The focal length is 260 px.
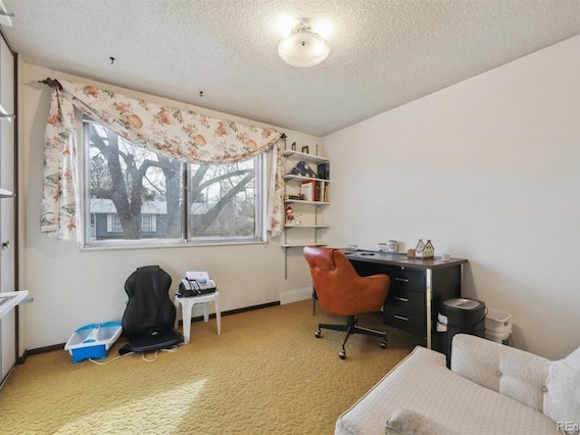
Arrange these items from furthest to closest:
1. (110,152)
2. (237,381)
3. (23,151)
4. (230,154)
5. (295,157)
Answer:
(295,157) > (230,154) > (110,152) > (23,151) > (237,381)

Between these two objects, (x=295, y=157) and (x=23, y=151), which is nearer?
(x=23, y=151)

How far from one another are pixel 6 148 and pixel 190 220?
1.48 m

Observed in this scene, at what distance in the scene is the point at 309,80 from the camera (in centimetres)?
238

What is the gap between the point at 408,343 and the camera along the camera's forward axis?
2.38 metres

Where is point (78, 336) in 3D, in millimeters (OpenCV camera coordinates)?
(-1797, 1012, 2291)

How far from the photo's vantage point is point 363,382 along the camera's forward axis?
1808mm

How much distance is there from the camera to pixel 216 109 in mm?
3045

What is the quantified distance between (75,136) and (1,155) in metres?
0.53

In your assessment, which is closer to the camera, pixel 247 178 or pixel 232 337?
pixel 232 337

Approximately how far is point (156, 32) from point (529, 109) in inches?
110

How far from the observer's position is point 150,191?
9.07ft

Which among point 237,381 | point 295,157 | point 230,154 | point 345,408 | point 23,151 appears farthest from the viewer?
point 295,157

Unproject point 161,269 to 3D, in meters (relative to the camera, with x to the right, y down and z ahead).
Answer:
(-1.29, 0.52, 2.70)

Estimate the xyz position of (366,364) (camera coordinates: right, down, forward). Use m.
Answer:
(0.60, 1.15, 2.05)

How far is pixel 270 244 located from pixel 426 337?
79.4 inches

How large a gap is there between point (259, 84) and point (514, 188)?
92.0 inches

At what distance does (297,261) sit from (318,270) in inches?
55.6

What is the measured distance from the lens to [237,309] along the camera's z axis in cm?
317

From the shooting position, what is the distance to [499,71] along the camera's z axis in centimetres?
214

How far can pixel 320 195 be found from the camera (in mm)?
3752

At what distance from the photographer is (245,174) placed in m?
3.39

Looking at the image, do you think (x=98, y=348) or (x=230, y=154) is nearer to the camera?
(x=98, y=348)
